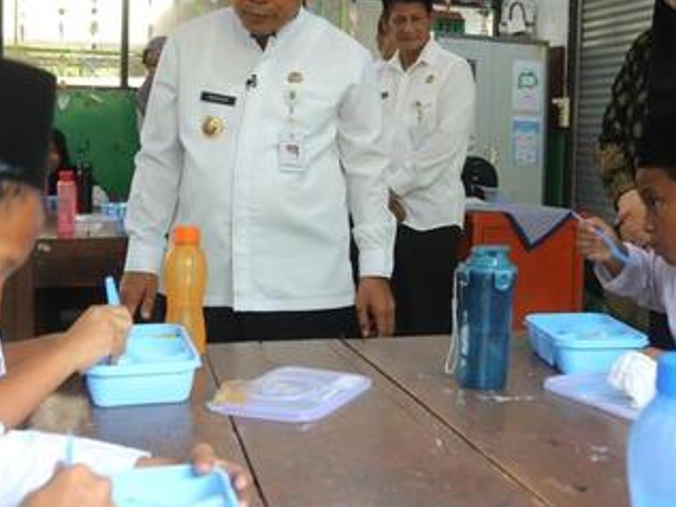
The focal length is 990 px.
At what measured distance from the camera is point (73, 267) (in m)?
3.01

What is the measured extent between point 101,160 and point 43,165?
4918 mm

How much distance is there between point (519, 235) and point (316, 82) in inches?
109

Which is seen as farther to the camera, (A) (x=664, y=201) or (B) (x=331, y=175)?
(B) (x=331, y=175)

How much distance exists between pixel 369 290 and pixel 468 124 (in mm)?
1957

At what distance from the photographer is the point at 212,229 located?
6.80ft

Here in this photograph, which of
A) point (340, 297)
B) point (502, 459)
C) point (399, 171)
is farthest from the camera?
point (399, 171)

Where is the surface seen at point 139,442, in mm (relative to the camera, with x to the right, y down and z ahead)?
(-248, 236, 1216)

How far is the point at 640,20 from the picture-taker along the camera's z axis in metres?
5.62

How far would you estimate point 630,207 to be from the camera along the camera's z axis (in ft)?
7.23

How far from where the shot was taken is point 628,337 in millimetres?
1701

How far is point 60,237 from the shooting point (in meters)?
3.04

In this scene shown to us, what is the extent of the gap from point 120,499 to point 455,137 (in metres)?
3.14

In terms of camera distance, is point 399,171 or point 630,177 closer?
point 630,177

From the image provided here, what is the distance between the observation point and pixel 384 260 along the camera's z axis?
2.14m

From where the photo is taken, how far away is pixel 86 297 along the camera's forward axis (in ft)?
12.3

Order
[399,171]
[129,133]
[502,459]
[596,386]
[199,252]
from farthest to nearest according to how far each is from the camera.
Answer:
[129,133]
[399,171]
[199,252]
[596,386]
[502,459]

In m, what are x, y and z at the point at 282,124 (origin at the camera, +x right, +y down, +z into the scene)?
(-0.12, -0.27, 2.07)

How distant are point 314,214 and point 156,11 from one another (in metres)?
3.90

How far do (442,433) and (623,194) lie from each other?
1277 millimetres

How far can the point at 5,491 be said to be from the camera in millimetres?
1006

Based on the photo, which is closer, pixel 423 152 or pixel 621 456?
pixel 621 456

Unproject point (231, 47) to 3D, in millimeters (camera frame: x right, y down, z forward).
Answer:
(-227, -437, 2095)
